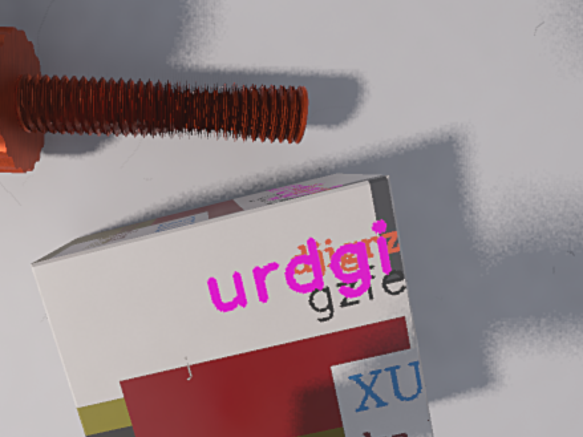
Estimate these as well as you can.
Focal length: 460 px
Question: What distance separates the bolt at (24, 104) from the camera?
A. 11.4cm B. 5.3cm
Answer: A.

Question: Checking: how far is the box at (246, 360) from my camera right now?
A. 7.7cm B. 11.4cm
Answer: B.

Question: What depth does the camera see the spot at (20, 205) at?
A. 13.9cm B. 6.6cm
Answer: A.

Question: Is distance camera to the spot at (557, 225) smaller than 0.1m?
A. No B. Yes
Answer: A.

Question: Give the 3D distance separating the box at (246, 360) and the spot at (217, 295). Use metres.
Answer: 0.018m.

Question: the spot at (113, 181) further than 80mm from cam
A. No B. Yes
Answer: B.

